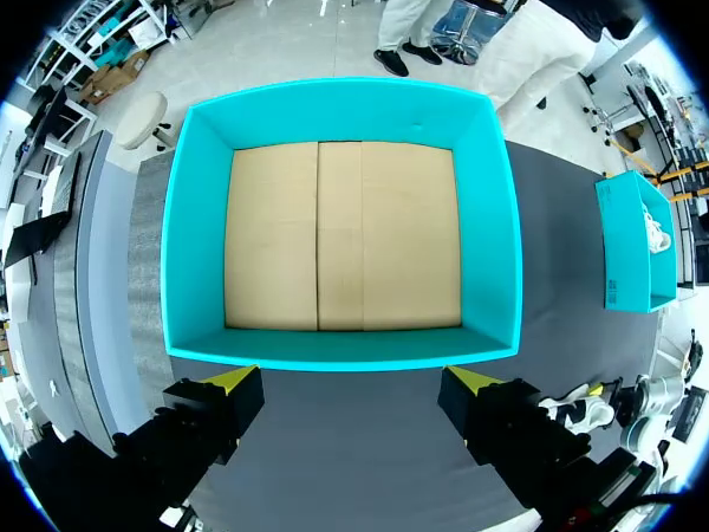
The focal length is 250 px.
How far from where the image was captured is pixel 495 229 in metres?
0.25

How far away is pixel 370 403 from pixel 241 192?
382 millimetres

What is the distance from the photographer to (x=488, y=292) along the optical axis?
0.27m

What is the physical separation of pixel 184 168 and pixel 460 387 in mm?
336

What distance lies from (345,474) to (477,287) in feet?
1.28

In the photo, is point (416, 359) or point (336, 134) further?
point (336, 134)

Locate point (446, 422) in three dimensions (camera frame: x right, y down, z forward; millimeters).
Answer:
(155, 261, 340)

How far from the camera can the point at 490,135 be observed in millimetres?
233

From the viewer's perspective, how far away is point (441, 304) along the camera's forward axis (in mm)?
346

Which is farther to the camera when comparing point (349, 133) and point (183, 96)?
point (183, 96)

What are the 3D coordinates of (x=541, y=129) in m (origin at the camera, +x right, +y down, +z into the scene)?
(1.091, -0.812, 0.988)

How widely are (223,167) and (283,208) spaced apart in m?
0.12

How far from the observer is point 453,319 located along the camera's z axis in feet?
1.13

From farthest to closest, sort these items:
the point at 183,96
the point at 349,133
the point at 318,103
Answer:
1. the point at 183,96
2. the point at 349,133
3. the point at 318,103

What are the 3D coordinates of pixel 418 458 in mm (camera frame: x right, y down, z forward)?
(116, 338, 336)

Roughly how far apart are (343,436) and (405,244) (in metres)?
0.32

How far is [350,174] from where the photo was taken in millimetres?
353

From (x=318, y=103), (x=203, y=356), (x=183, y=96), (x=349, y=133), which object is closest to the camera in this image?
(x=203, y=356)

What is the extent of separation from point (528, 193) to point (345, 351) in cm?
41.1

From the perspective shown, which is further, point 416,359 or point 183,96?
point 183,96

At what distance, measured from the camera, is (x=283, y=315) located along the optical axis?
341 mm

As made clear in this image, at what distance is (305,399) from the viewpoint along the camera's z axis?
34.0 centimetres

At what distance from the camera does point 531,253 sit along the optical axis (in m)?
0.35
